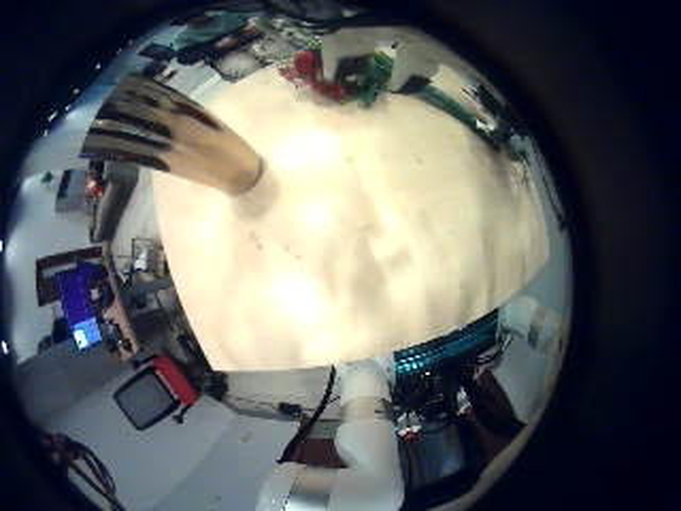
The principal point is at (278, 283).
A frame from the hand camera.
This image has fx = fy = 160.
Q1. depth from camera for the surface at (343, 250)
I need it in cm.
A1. About 25.1 centimetres.

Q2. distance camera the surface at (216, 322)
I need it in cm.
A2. About 38.9 centimetres.

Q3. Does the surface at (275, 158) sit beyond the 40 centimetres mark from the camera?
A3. No.

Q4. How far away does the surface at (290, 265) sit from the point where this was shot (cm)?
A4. About 28.9 centimetres.

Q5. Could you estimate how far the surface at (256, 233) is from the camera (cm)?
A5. About 29.9 centimetres.

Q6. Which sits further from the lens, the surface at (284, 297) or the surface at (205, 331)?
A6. The surface at (205, 331).

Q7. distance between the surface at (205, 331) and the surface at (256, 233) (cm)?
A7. About 30.8 centimetres.

